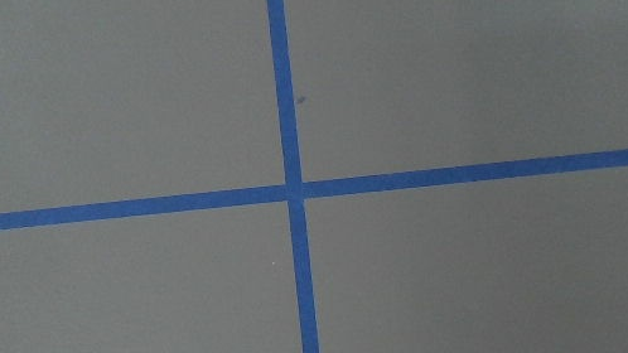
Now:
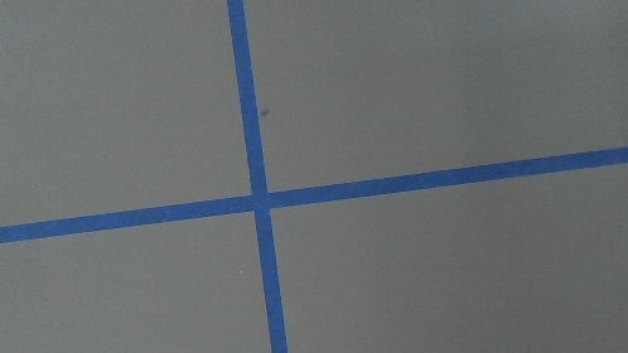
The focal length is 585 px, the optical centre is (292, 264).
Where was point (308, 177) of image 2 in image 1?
[343, 167]
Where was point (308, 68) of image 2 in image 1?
[347, 55]
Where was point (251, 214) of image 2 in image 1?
[284, 204]
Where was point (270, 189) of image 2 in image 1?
[304, 179]
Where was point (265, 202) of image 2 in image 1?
[299, 192]
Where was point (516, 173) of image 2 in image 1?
[558, 168]
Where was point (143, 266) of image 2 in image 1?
[172, 254]
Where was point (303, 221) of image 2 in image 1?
[337, 212]
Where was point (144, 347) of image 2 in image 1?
[172, 337]
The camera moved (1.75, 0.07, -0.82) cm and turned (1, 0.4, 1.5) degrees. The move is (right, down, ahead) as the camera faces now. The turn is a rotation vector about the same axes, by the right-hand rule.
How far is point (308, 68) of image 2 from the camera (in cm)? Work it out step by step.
Same point in image 1: (347, 55)
Lens distortion: small
Without the rotation = (347, 55) rotated by (-1, -0.4, -1.5) degrees = (337, 65)
Parallax in x = 337 - 308 = 29 px
Pixels from centre = 337 - 292 = 45 px
Depth = (focal length * move right - pixels from centre * move ahead) / parallax = (585 * 1.75 - 45 * (-0.82)) / 29 = (1023.75 - (-36.9)) / 29 = 1060.65 / 29 = 36.6 cm
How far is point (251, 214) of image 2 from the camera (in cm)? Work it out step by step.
Same point in image 1: (284, 204)
Lens distortion: small
Without the rotation = (284, 204) rotated by (-1, -0.4, -1.5) degrees = (278, 215)
Parallax in x = 278 - 251 = 27 px
Pixels from centre = 278 - 292 = -14 px
Depth = (focal length * move right - pixels from centre * move ahead) / parallax = (585 * 1.75 - (-14) * (-0.82)) / 27 = (1023.75 - 11.48) / 27 = 1012.27 / 27 = 37.5 cm
